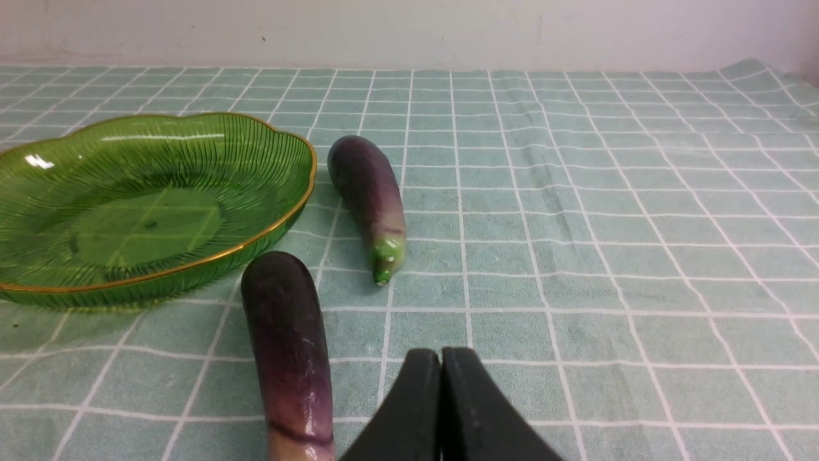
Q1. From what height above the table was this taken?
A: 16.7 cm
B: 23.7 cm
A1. B

